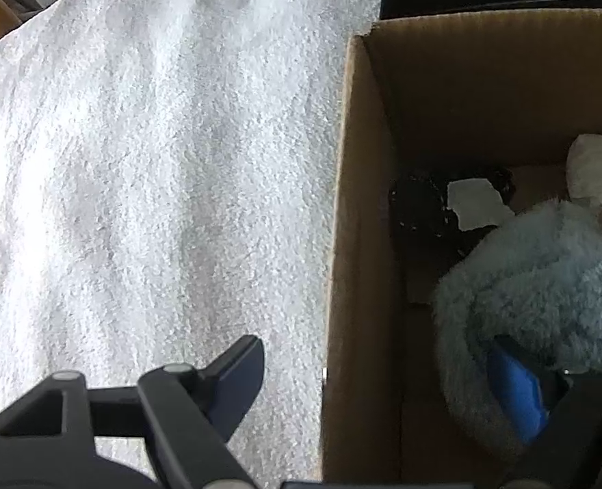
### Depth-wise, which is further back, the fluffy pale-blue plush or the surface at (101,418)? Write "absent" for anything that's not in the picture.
fluffy pale-blue plush

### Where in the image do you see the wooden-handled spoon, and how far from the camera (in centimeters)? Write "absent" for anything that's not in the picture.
absent

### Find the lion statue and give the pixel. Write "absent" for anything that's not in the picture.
absent

